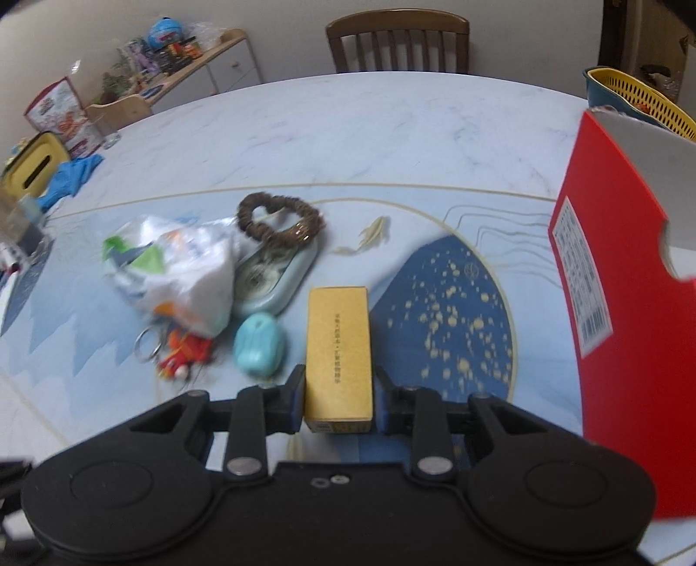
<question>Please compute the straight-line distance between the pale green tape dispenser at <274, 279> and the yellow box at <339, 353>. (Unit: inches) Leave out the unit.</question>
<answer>4.0</answer>
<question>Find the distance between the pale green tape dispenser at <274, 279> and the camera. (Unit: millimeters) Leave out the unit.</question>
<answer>221</answer>
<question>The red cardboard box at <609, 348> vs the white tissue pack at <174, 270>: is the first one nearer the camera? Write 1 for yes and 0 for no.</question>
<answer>1</answer>
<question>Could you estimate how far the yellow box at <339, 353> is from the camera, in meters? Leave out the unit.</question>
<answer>0.139</answer>
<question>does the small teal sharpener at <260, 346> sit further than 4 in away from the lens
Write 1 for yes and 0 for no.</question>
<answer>1</answer>
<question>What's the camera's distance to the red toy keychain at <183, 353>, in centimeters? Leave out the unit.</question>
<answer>20.5</answer>
